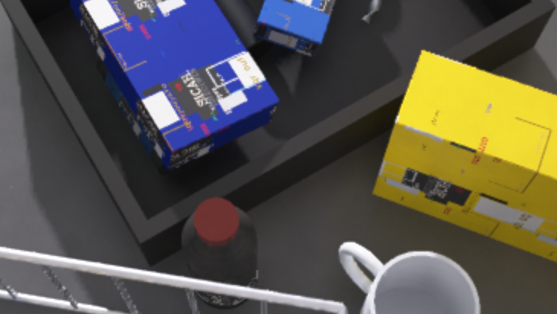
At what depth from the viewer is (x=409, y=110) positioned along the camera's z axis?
733 millimetres

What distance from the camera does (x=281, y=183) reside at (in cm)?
86.1

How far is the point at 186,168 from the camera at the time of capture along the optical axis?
34.67 inches

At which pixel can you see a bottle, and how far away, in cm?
[220,250], 71.7 cm

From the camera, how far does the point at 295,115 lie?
90.2 cm

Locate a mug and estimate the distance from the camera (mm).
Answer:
(412,311), 847 mm

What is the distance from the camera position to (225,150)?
0.891m

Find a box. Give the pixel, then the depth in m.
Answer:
(547, 173), 0.719 m

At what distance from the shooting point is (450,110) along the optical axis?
733 millimetres

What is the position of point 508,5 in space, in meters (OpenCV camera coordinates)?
(0.192, -0.128, 0.899)

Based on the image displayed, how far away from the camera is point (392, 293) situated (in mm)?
852

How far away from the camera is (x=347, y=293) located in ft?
2.805

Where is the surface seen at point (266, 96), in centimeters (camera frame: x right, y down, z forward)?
(-0.9, -4.7, 81.6)
